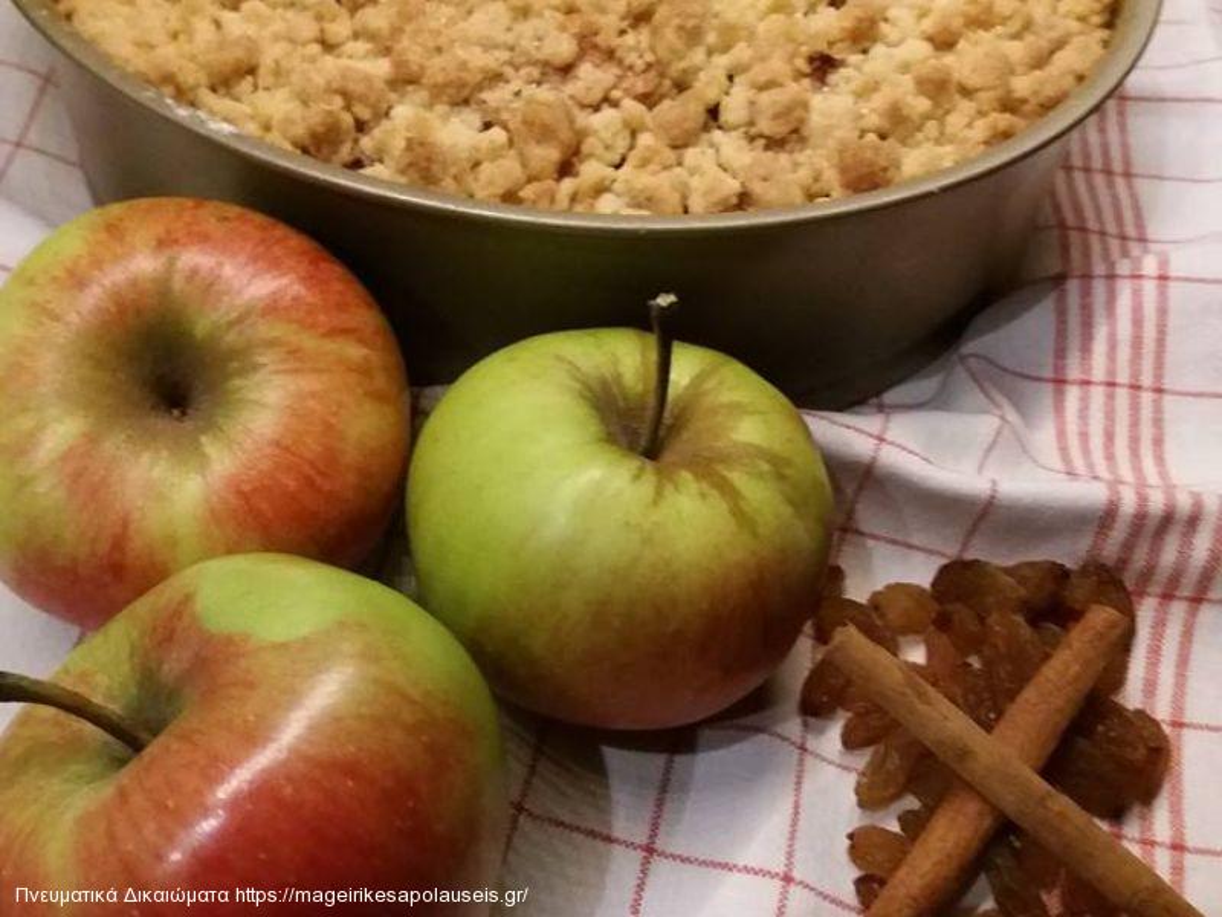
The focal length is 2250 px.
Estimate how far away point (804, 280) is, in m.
0.438
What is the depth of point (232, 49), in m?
0.451
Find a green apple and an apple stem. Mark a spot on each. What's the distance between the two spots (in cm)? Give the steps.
Green apple: pixel (619, 526), depth ~ 38.1 cm
Apple stem: pixel (660, 373), depth ~ 38.7 cm
Difference in the image plane ~ 2.7 cm
Depth difference = 38.7 - 38.1 = 0.6 cm
Straight-line distance = sqrt(difference in the image plane**2 + depth difference**2) = sqrt(2.7**2 + 0.6**2) = 2.8 cm
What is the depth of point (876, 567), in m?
0.454
